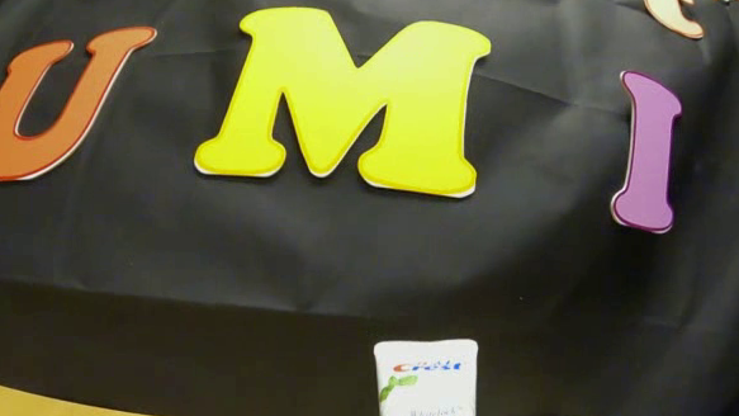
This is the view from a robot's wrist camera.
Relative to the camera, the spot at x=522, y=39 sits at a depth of 54.6 cm.
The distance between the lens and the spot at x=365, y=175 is 46.9 cm.
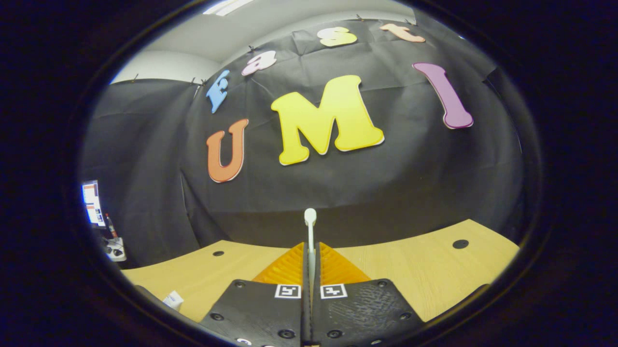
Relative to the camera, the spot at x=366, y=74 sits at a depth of 42.3 cm.
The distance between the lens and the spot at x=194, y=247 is 66.5 cm.
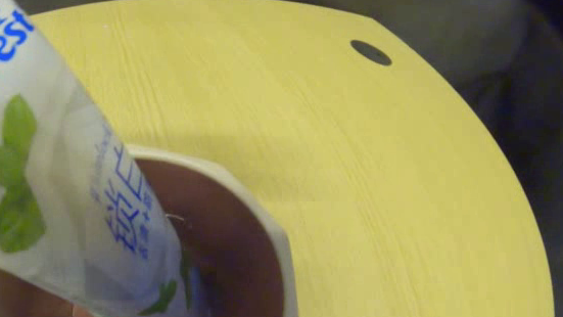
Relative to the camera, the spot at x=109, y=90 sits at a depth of 23.2 cm.
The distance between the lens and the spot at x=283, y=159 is 24.4 cm.
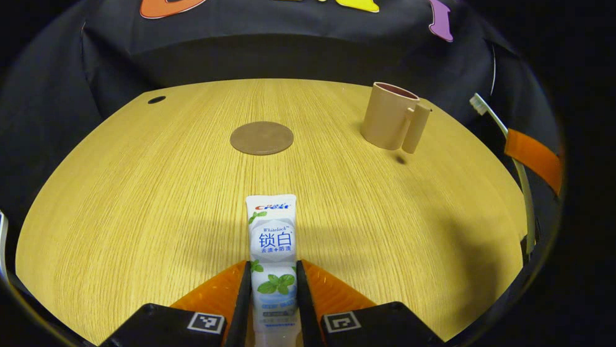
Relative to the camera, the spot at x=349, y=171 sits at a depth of 23.5 cm.
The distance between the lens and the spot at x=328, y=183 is 21.4 cm.
